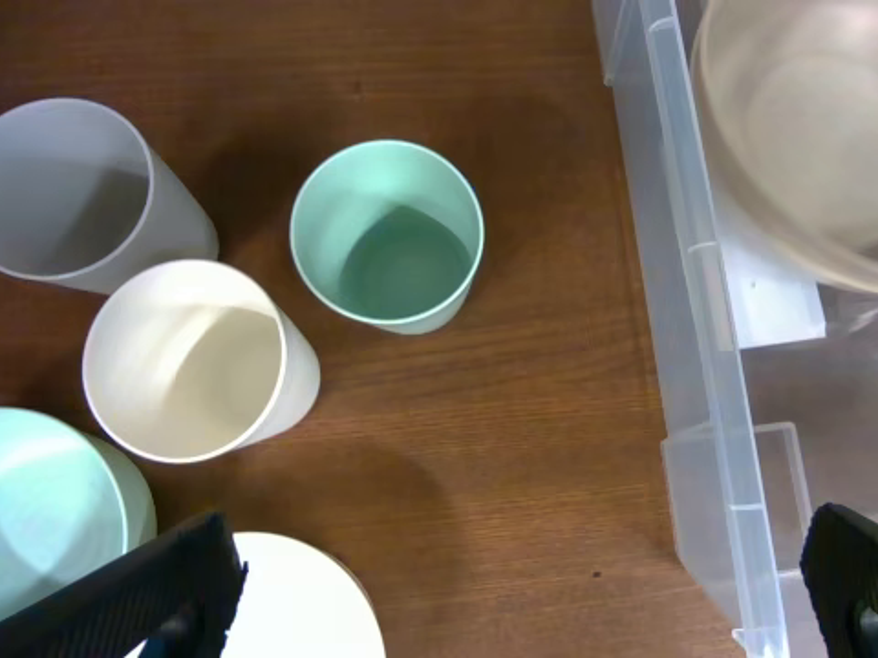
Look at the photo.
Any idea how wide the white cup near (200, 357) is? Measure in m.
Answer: Best guess: 0.079 m.
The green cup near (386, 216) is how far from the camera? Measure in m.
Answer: About 0.299 m.
